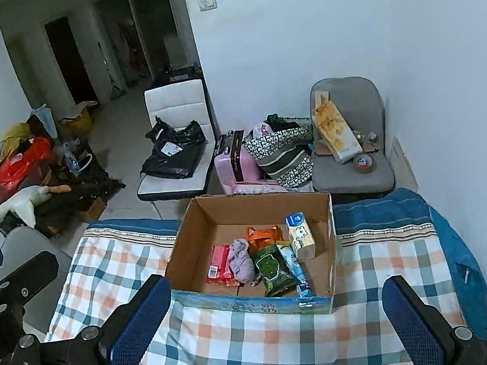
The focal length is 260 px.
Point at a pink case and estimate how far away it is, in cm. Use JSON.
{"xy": [236, 166], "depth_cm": 138.2}
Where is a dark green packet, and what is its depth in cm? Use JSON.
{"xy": [269, 262], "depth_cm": 57.1}
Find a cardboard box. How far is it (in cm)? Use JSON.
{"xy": [212, 221], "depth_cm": 71.6}
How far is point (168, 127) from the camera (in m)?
1.469
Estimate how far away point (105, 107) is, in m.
3.717
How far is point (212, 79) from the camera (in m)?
1.333
